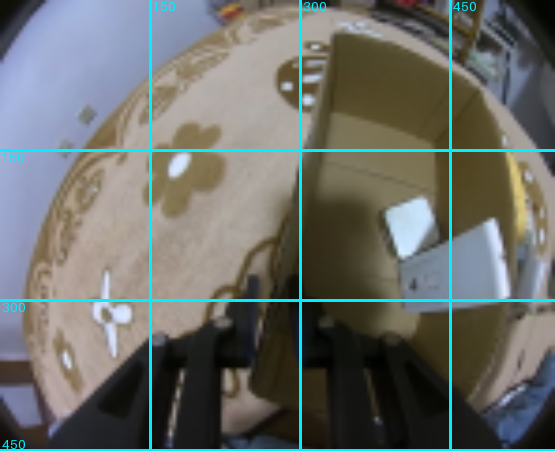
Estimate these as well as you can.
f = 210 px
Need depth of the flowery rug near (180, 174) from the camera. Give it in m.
0.221 meters

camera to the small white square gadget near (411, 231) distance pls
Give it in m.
0.157 meters

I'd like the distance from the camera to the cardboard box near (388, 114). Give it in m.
0.179 meters

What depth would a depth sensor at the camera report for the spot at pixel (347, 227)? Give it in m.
0.185 meters

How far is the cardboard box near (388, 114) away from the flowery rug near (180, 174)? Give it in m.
0.237 meters

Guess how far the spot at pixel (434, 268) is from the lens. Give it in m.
0.120 meters

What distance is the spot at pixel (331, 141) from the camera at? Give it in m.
0.201 meters

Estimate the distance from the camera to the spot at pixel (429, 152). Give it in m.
0.187 meters

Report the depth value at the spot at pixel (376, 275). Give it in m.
0.173 meters

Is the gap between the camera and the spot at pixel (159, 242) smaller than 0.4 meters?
yes

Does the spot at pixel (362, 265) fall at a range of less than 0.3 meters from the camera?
yes

